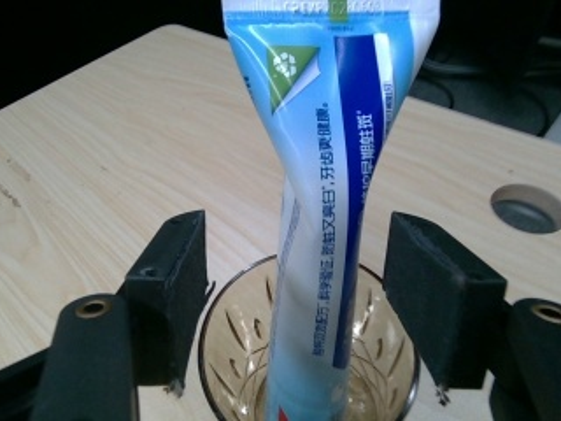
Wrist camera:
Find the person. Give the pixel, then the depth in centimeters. person not found
